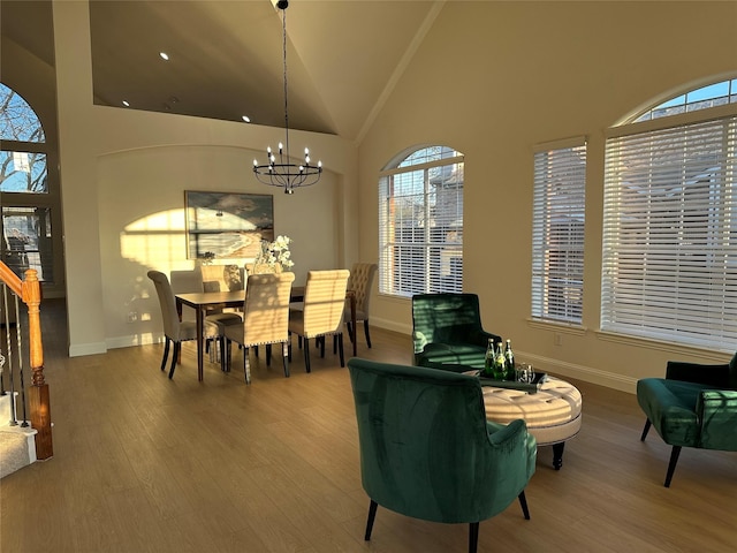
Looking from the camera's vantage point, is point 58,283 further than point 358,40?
Yes

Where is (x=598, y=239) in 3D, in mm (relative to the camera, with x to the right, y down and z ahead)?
(2199, -358, 4707)

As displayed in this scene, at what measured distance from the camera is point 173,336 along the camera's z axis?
5133 mm

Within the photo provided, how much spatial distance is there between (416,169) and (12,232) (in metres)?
9.47

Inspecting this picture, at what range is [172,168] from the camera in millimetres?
6836

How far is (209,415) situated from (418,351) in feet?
6.02

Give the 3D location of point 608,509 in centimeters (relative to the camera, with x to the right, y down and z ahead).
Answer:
(126, 122, 257)

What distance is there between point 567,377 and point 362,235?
4326mm

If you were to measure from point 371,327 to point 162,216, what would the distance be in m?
3.55

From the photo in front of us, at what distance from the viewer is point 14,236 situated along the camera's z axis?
433 inches

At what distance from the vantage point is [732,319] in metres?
3.84

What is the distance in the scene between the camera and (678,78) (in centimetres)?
404

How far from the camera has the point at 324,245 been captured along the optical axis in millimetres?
8312

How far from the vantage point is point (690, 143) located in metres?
4.05

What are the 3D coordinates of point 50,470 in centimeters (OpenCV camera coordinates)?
(-200, 122, 308)

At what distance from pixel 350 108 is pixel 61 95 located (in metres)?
3.82

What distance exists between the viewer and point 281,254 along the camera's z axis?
566 centimetres

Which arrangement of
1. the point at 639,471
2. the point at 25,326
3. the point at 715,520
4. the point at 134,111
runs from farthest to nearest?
1. the point at 25,326
2. the point at 134,111
3. the point at 639,471
4. the point at 715,520

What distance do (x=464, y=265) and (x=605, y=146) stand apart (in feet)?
7.27

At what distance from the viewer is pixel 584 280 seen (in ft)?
15.9

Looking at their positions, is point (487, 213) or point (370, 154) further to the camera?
point (370, 154)

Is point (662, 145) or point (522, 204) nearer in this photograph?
point (662, 145)

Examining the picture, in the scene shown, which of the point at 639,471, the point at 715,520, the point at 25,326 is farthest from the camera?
the point at 25,326
